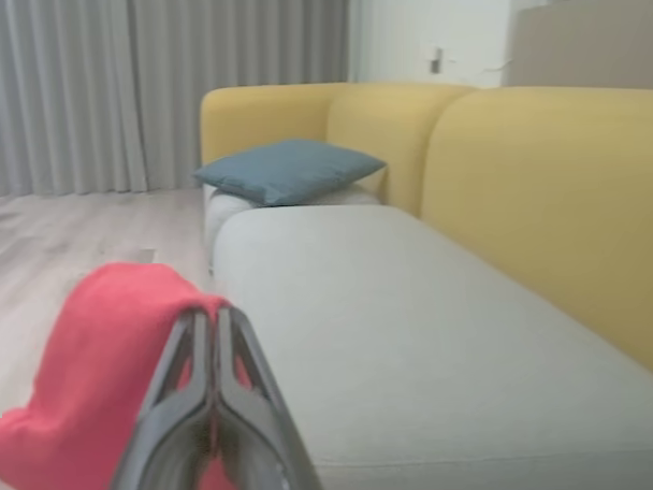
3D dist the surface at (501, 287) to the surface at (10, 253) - 2.10 m
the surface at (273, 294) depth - 0.93 m
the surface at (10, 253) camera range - 2.18 m
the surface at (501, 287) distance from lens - 1.02 m
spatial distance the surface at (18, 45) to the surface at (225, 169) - 2.39 m
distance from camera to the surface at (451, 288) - 0.98 m
